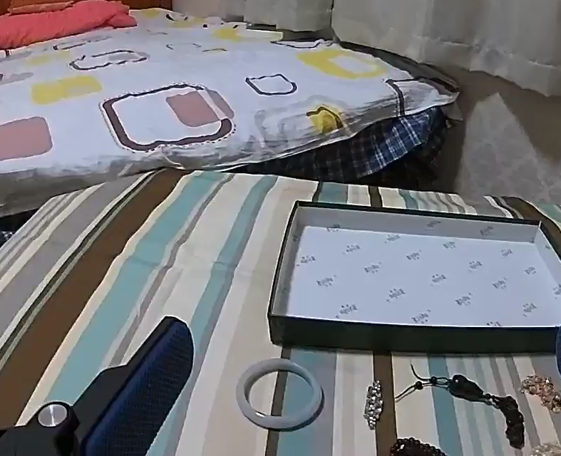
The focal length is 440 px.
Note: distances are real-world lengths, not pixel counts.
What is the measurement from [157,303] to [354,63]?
38.93 inches

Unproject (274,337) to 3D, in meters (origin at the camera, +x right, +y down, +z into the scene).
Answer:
(-0.008, 0.098, 0.390)

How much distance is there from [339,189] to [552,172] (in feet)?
2.28

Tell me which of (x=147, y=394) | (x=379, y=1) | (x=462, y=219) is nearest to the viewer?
(x=147, y=394)

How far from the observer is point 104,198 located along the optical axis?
619mm

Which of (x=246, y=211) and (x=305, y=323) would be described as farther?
(x=246, y=211)

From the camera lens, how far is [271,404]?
1.107 feet

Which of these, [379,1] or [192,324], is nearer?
[192,324]

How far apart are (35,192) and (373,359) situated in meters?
0.57

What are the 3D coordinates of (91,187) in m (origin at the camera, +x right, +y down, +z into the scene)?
(-0.301, -0.057, 0.648)

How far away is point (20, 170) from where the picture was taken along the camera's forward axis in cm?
60.9

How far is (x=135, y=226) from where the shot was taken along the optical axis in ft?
1.82

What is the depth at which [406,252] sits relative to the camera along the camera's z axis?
512 mm

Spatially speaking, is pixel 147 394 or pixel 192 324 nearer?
pixel 147 394

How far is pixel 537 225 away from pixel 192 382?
1.525ft

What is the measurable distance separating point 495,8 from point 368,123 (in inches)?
17.86

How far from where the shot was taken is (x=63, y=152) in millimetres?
679

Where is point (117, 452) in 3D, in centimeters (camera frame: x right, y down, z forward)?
(-3.6, 4.6, 7.8)

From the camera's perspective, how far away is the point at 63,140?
0.71m

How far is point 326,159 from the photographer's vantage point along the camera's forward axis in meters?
1.01

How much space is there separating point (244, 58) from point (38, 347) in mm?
1030

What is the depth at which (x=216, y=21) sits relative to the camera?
1.96 metres

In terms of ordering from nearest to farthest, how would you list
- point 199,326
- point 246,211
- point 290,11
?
point 199,326 → point 246,211 → point 290,11
